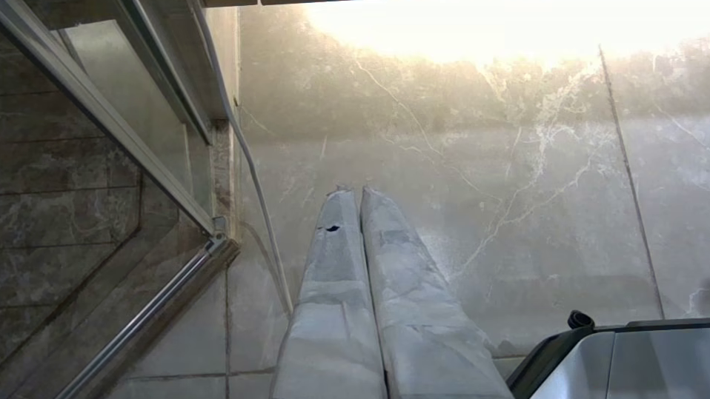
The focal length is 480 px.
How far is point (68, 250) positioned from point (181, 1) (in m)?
0.271

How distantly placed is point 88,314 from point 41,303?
0.161 ft

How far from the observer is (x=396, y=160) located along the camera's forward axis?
537 millimetres

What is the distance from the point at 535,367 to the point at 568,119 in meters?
0.338

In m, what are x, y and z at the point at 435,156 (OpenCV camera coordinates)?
(0.083, -0.046, 0.542)

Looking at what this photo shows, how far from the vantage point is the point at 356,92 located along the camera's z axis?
562 millimetres

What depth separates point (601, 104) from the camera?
57.6cm

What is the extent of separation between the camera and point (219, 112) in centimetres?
48.8

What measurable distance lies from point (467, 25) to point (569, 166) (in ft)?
0.675

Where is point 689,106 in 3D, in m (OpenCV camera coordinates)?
(0.373, -0.103, 0.582)

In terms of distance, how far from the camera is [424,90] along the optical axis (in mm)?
568

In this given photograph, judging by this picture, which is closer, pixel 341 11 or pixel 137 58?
pixel 137 58

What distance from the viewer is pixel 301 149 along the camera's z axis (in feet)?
1.751

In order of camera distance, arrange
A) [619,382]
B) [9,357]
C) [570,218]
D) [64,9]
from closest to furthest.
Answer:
1. [64,9]
2. [619,382]
3. [9,357]
4. [570,218]

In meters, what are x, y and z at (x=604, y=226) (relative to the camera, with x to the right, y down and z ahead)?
(0.258, 0.030, 0.527)

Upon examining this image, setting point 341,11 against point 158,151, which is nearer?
point 158,151

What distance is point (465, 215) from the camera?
52.0cm

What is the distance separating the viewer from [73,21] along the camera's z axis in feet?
0.703

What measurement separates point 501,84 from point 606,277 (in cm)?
24.0

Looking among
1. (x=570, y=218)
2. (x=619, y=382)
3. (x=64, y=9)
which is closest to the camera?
(x=64, y=9)

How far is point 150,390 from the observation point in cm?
42.7

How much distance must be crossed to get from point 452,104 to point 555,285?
0.225 meters

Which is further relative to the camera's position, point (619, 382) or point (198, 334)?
point (198, 334)
